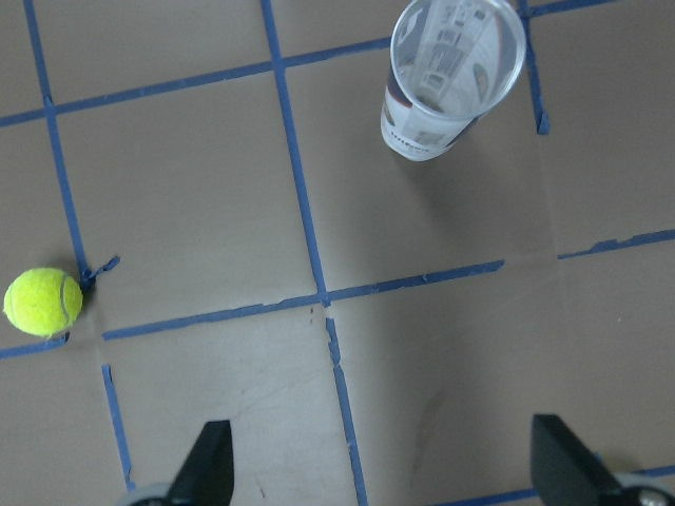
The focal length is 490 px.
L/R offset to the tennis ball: 11 in left
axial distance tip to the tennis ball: 12 in
